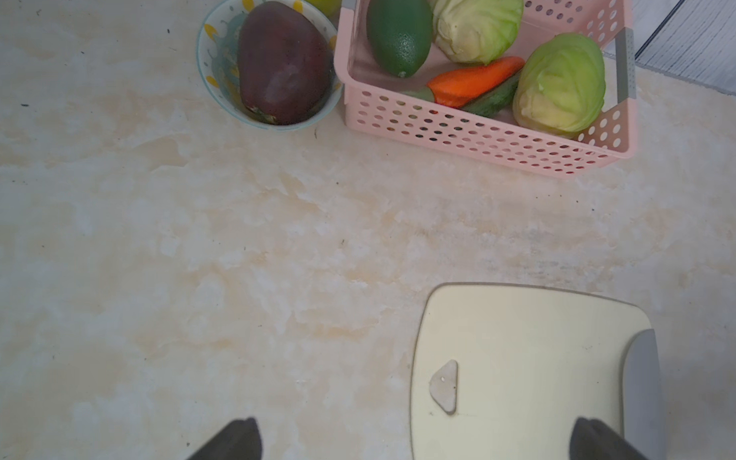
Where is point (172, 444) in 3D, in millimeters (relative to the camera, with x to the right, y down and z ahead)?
(-151, 157, 278)

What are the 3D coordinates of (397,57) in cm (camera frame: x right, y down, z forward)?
(3.0, -15.7, 32.6)

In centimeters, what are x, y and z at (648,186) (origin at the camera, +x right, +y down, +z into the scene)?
(36.0, -5.3, 39.6)

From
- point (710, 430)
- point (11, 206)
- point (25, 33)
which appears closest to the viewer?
point (11, 206)

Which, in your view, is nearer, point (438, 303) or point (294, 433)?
point (294, 433)

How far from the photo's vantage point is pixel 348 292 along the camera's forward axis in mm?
317

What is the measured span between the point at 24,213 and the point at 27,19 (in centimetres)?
16.2

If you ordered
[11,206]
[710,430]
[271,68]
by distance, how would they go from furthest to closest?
[710,430]
[11,206]
[271,68]

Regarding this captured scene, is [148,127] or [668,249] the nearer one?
[148,127]

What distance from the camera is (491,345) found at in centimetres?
32.6

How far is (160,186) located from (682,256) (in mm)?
584

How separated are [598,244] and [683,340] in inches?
5.99

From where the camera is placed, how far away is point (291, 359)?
301 millimetres

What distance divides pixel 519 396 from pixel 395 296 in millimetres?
156

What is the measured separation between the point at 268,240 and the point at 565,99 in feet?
1.00

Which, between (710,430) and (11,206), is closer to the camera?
(11,206)

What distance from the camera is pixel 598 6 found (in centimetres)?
36.7

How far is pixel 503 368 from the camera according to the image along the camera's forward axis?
0.33 metres

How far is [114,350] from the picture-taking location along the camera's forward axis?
0.28m

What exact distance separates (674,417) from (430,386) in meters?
0.30

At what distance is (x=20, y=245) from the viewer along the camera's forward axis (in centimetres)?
28.8

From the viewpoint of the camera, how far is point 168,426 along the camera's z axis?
280mm

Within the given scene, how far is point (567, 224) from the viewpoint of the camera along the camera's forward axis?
1.205 feet
